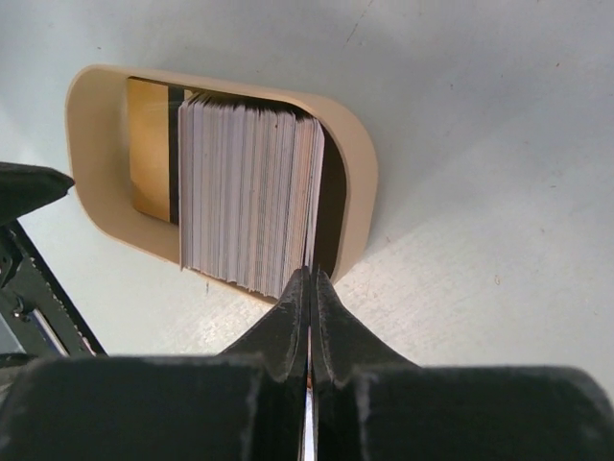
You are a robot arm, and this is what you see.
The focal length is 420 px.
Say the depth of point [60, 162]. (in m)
About 0.337 meters from the camera.

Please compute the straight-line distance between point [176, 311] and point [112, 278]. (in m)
I get 0.073 meters.

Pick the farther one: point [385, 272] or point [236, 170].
Point [385, 272] sits farther back.

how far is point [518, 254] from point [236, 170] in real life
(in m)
It comes to 0.132 meters.

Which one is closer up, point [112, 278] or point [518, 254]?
Going with point [518, 254].

